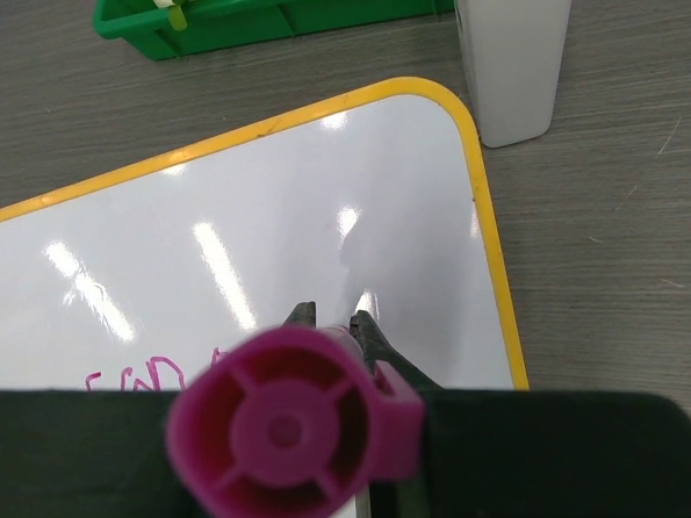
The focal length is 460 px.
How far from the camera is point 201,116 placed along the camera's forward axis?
42.1 centimetres

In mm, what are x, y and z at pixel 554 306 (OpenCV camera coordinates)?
(130, 29, 284)

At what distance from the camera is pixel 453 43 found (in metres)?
0.352

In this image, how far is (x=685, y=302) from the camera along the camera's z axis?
26.2 cm

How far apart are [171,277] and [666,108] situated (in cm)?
31.3

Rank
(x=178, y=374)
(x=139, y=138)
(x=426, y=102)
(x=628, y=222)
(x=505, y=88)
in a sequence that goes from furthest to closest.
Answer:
(x=139, y=138)
(x=628, y=222)
(x=505, y=88)
(x=178, y=374)
(x=426, y=102)

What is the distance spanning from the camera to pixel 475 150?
15.6cm

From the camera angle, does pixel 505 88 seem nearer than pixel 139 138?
Yes

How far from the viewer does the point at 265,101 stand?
0.399m

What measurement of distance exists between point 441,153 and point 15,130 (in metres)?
0.550

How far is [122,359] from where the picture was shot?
0.216 m

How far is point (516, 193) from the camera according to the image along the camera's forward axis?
30.8 centimetres

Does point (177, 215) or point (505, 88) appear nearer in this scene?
point (177, 215)

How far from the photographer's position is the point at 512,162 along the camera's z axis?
31.5 cm

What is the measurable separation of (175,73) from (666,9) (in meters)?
0.406

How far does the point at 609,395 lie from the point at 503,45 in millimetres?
228

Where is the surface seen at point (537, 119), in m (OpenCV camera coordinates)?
(0.121, -0.088, 0.288)
